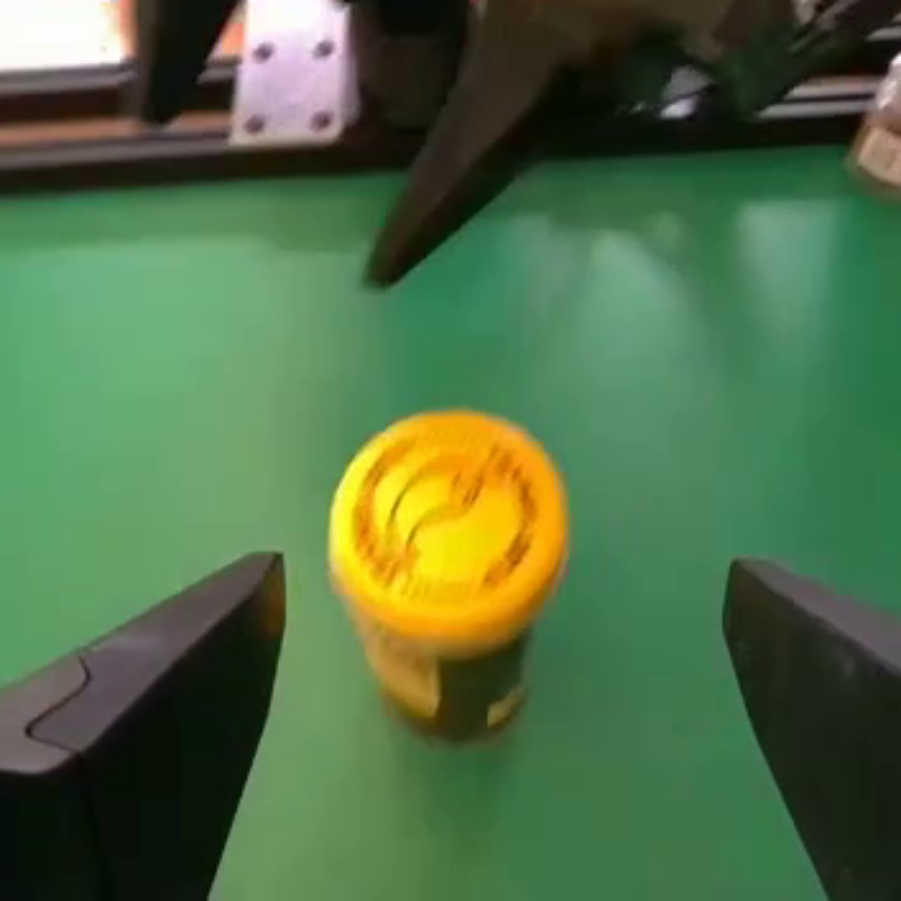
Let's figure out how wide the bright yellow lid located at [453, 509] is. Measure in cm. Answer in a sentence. The real-world width of the bright yellow lid located at [453, 509] is close to 4.5 centimetres.
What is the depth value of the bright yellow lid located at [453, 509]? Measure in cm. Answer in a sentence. In this image, the depth of the bright yellow lid located at [453, 509] is roughly 16.0 centimetres.
